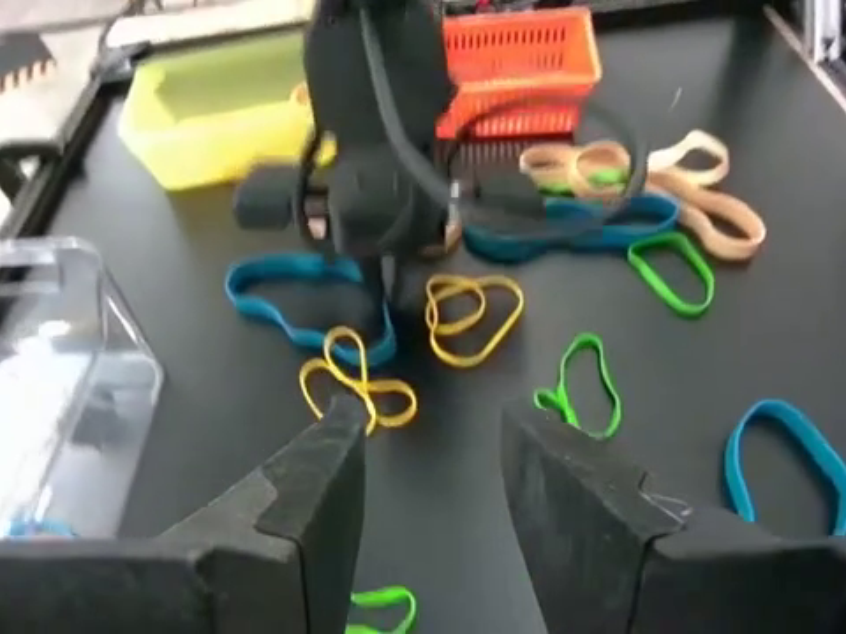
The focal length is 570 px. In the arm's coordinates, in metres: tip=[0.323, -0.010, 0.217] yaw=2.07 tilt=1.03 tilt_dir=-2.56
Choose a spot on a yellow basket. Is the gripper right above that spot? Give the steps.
Yellow basket: at (233, 124)
Spot straight below the gripper: below the image
Offset right in the image ≈ -0.160 m
Offset up in the image ≈ 0.379 m
Image right, in the arm's axes = (cos(yaw), sin(yaw)) = (cos(2.07), sin(2.07)) = (-0.479, 0.878)
Image up, in the arm's axes = (-sin(yaw), cos(yaw)) = (-0.878, -0.479)
Move = offset right × image right + offset up × image up = -0.160 × (-0.479, 0.878) + 0.379 × (-0.878, -0.479) = (-0.256, -0.322) m
New position = tip + move = (0.323, -0.010) + (-0.256, -0.322) = (0.067, -0.332) m
Distance to move = √((-0.256)² + (-0.322)²) = 0.411 m
Lined up (within 0.02 m)? 0.411 ≥ 0.02, so no
